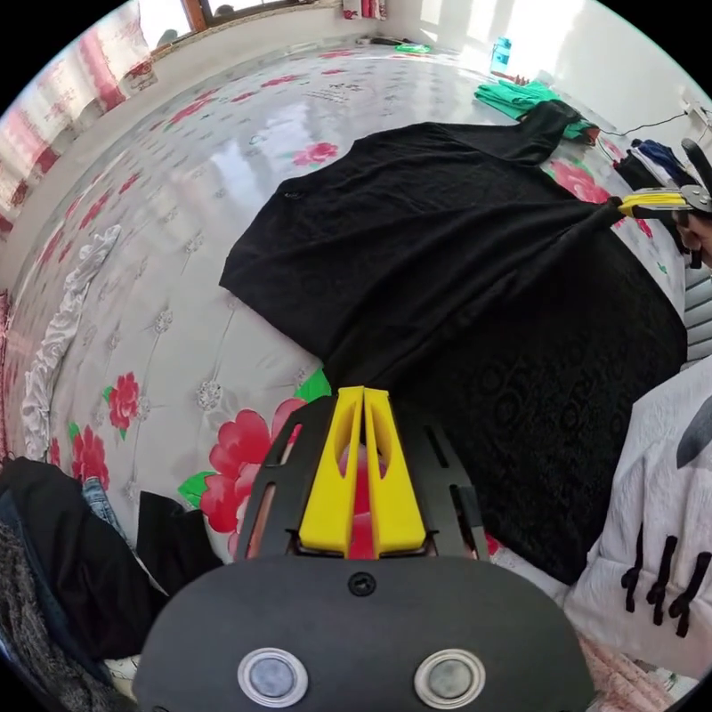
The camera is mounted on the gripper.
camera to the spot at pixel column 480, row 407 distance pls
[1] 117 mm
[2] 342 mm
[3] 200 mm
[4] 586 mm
[3] 200 mm
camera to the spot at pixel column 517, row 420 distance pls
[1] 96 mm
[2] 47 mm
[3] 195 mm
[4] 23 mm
[3] 195 mm
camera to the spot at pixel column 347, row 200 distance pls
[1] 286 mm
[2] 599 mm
[1] 286 mm
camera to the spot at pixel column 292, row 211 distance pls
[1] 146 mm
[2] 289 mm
[2] 289 mm
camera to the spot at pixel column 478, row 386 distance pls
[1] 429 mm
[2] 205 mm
[2] 205 mm
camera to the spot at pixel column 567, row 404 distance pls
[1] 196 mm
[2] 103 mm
[1] 196 mm
